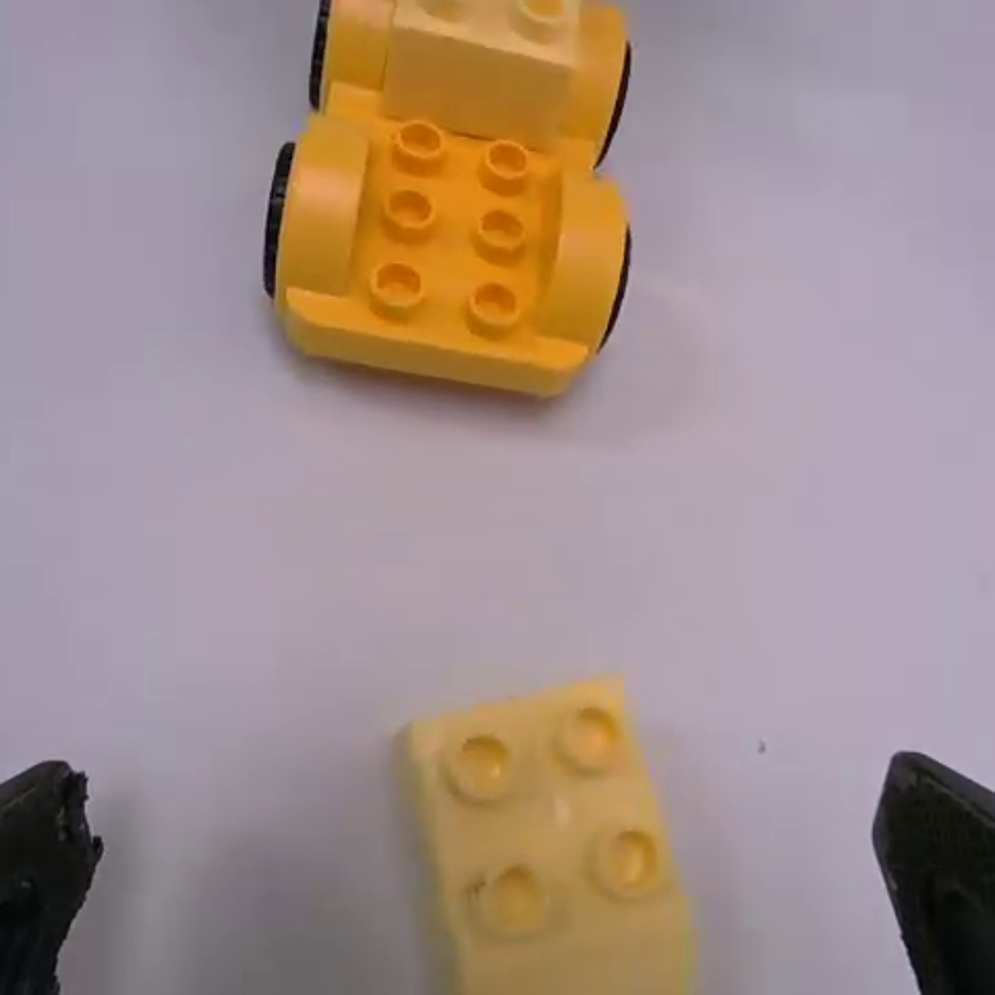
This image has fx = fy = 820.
Query: Aligning with the block seen at (554, 896). Lateral correction? Vertical correction?
Result: 0.009 m to the right / 0.018 m down
